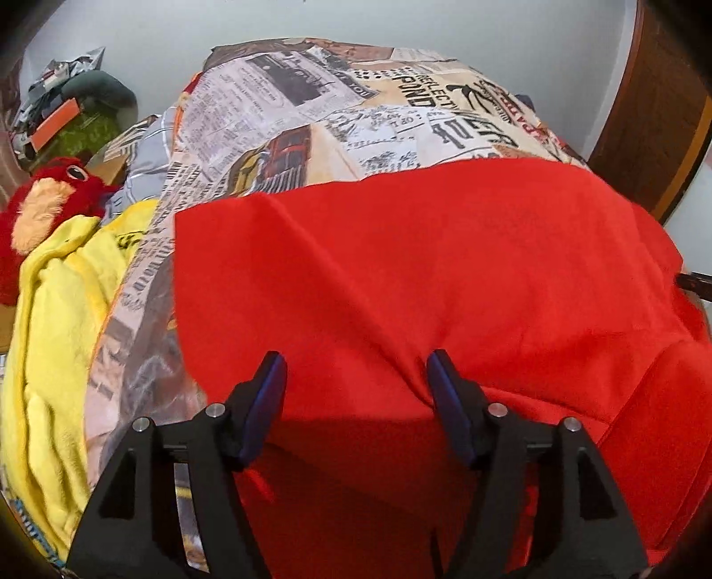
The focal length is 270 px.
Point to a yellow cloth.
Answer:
(53,338)

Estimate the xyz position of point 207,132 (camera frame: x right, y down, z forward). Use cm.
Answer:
(-20.2, -20.9, 28.5)

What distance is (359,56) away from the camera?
414mm

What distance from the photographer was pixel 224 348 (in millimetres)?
119

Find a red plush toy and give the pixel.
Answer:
[40, 209]

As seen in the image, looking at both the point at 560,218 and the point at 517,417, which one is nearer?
the point at 517,417

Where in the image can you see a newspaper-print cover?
[337, 111]

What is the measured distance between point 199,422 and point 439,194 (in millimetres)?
153

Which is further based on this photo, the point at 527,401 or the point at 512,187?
the point at 512,187

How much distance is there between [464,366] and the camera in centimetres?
10.5

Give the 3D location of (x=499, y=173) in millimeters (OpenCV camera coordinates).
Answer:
(92, -73, 146)

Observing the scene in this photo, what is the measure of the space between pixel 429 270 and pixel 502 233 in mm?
50

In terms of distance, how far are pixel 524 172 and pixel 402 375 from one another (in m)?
0.15

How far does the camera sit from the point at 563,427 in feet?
0.19

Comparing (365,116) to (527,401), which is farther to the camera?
(365,116)

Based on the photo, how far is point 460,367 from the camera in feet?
0.35

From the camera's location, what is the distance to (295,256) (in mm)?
127

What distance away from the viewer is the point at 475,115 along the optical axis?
238mm

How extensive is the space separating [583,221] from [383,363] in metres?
0.15

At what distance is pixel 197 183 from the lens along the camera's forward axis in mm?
263

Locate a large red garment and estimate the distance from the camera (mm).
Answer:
(423, 276), 123 mm
